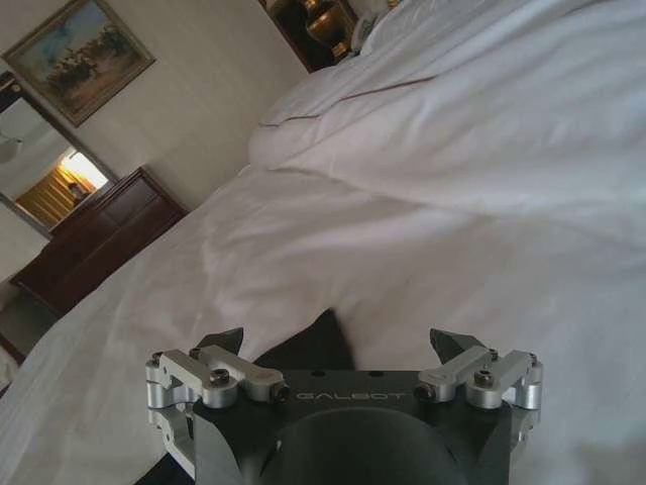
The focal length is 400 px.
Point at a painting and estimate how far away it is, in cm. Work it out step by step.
Location: (82, 56)
Edge pixels: (37, 92), (121, 21)
Size in pixels = sqrt((121 - 37)**2 + (92 - 21)**2) = 110 px
Actual size ~ 81.1 cm
Distance = focal length * actual size / size in pixels = 400 * 81.1 / 110 = 294.9 cm
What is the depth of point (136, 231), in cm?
287.0
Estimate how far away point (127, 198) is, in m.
2.80
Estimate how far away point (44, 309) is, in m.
2.96
